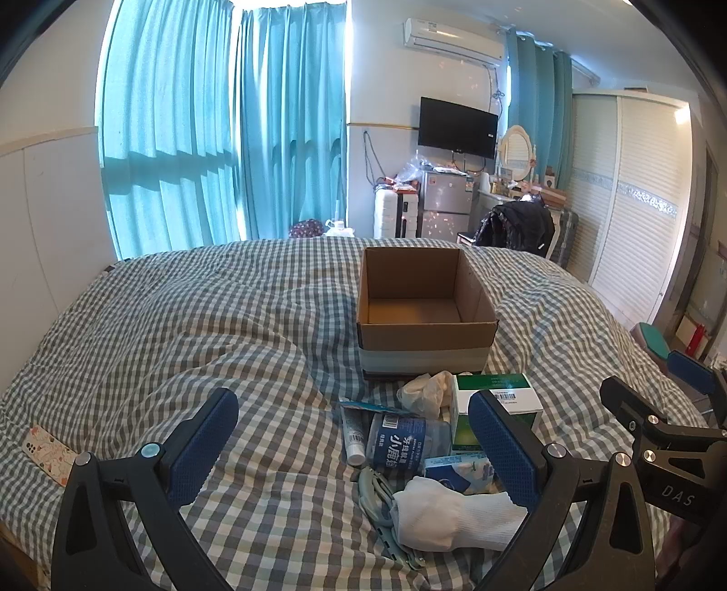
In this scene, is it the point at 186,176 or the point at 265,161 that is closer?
the point at 186,176

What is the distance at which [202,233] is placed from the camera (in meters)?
1.441

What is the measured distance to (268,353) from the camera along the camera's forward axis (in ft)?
1.279

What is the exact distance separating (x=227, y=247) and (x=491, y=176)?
2254 mm

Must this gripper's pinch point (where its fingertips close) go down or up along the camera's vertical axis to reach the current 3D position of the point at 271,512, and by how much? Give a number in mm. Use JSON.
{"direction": "down", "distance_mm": 124}

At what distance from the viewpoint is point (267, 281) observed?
0.605 metres

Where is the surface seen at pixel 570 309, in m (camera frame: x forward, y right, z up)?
(0.439, 0.440, 0.005)

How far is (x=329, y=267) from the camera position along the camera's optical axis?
25.31 inches

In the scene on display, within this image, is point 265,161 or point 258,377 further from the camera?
point 265,161

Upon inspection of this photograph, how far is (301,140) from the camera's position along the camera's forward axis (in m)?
2.018

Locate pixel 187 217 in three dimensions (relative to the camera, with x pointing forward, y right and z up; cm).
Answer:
(126.4, -89.4, 50.7)

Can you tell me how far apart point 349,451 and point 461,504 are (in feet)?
0.443

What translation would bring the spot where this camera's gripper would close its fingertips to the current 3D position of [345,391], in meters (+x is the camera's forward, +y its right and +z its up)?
(0.258, -0.011, -0.078)

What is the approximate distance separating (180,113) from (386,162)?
5.316 ft

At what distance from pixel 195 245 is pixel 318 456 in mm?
1501

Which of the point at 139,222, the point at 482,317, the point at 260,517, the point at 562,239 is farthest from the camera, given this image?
the point at 562,239

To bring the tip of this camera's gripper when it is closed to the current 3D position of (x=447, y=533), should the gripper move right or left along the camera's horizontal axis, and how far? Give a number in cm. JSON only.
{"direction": "right", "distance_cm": 7.8}

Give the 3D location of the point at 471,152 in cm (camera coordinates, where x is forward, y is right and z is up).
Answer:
(197.4, 102.0, 136.8)

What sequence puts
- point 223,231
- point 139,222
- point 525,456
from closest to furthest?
point 525,456 < point 139,222 < point 223,231

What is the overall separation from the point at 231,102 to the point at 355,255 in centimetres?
204.9

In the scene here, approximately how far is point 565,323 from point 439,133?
209.9 cm

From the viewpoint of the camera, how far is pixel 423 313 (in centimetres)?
51.5

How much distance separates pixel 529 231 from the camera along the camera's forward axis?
3.980ft

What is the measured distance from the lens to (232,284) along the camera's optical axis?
0.536 meters

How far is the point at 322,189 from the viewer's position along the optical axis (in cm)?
227.2

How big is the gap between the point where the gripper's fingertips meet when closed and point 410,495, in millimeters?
145

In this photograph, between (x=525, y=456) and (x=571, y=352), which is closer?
(x=525, y=456)
